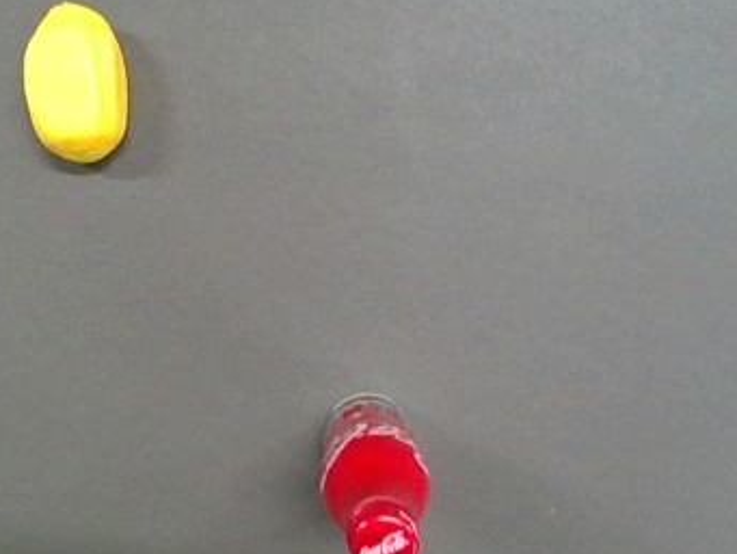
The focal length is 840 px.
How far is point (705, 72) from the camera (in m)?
0.466
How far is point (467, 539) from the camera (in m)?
0.513
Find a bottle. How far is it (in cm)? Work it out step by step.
Location: (374, 479)
Edges: (326, 508), (422, 463)
Span in the image = √((422 - 326)² + (508 - 463)²) = 106 px
Real span ≈ 4.8 cm
Depth = focal length · real span / span in the image = 840 · 4.8 / 106 = 38.0 cm
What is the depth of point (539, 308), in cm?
49.0
